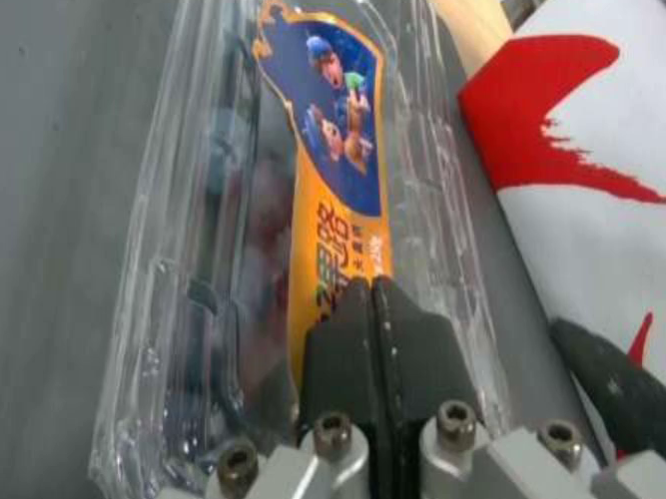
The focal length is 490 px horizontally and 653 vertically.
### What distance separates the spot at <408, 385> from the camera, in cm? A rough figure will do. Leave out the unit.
11

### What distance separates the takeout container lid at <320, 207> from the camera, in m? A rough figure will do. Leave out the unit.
0.15

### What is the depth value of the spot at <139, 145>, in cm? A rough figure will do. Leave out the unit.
14

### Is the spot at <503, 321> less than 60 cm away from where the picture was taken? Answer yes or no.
yes

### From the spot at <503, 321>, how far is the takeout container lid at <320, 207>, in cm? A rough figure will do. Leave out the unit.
16

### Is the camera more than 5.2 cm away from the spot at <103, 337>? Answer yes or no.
yes

